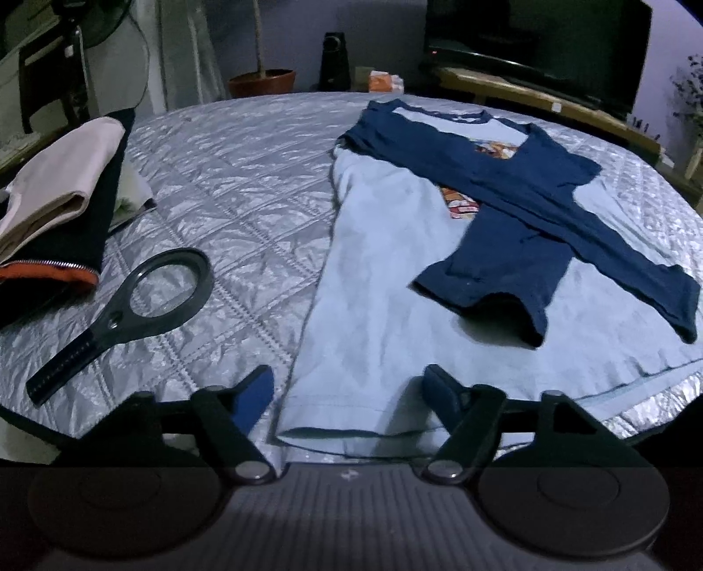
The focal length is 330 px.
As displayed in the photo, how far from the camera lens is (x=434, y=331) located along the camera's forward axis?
159mm

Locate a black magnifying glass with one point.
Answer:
(145,294)

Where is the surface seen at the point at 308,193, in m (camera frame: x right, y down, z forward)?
(-0.031, -0.085, 0.255)

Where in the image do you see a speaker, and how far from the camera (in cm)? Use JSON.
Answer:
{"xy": [335, 62], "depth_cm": 92.4}

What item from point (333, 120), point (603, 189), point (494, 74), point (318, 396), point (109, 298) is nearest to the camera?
point (318, 396)

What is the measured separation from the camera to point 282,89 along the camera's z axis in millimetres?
859

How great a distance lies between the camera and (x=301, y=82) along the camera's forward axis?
1.122 meters

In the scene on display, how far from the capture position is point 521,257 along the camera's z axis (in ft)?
0.648

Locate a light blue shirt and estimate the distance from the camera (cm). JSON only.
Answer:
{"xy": [373, 281], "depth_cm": 18.2}

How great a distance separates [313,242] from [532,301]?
139mm

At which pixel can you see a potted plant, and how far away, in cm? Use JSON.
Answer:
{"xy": [261, 81], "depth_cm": 80.5}

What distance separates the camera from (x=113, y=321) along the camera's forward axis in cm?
15.8

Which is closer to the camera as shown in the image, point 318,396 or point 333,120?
point 318,396

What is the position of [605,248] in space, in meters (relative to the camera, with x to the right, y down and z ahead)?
(0.217, -0.041, 0.206)

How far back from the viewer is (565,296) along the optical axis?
175 mm

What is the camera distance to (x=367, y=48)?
40.22 inches

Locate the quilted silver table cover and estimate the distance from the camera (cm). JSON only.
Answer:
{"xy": [228, 176], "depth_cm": 28.1}

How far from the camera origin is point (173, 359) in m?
0.149

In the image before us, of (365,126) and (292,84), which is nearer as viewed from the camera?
(365,126)

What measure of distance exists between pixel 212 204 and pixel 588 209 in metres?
0.357

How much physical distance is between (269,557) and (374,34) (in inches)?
56.56

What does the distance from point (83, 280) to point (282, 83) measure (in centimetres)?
94.4
